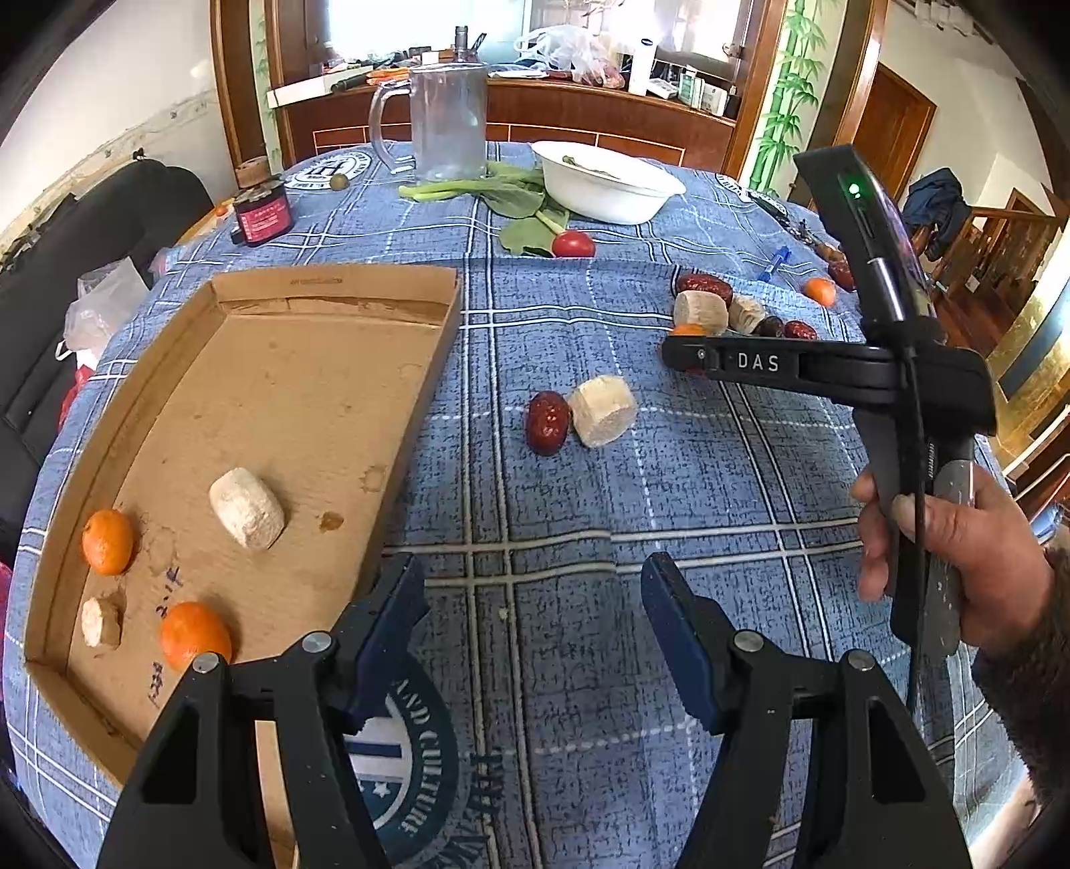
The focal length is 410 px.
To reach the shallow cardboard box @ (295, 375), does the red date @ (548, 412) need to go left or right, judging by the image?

left

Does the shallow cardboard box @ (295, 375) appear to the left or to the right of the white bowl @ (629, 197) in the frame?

left

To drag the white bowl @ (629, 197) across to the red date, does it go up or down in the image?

down

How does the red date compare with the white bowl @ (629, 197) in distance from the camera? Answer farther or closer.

closer

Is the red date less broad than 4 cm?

yes

